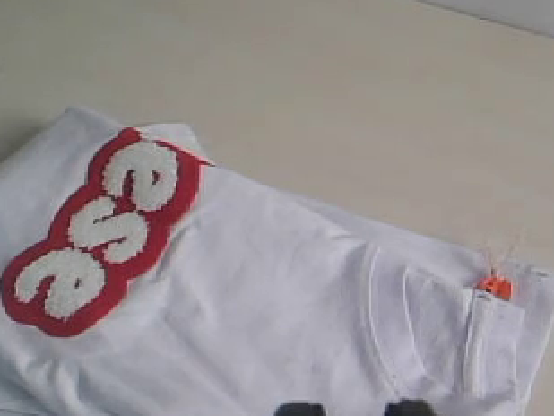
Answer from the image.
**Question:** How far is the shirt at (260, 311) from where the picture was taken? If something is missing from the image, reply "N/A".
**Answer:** 44.9 cm

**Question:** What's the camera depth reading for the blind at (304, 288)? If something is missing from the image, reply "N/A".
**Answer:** N/A

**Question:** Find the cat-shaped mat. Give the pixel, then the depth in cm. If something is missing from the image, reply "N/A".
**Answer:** N/A

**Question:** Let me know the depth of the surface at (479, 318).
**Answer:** 42.6 cm

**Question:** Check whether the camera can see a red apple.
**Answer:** no

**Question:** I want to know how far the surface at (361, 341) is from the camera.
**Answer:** 43.5 cm

